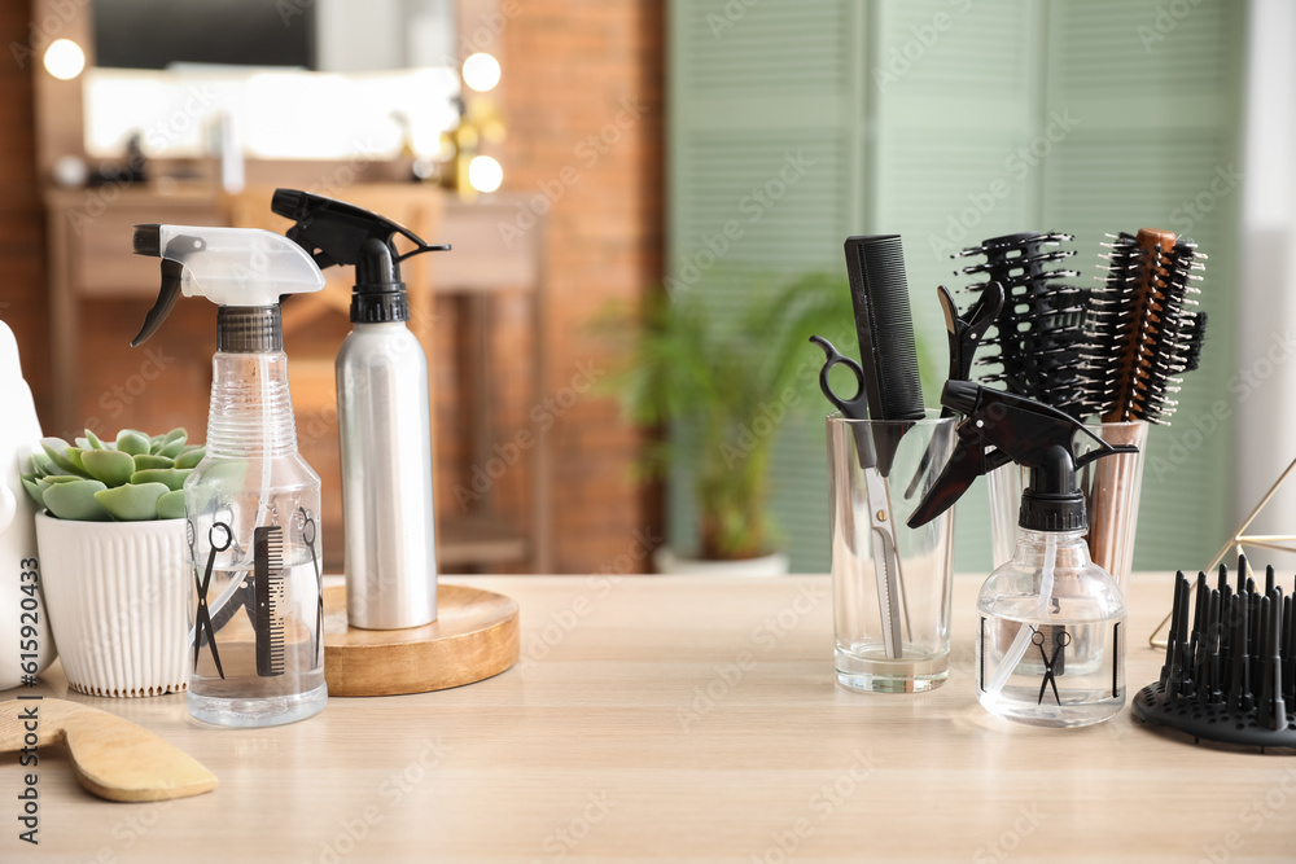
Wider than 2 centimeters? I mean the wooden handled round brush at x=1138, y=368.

yes

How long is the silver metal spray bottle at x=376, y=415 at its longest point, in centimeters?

20 centimeters

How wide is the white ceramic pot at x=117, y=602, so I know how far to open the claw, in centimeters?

9 centimeters

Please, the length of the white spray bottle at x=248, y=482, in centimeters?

23 centimeters

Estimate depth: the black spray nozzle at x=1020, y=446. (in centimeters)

82 centimeters

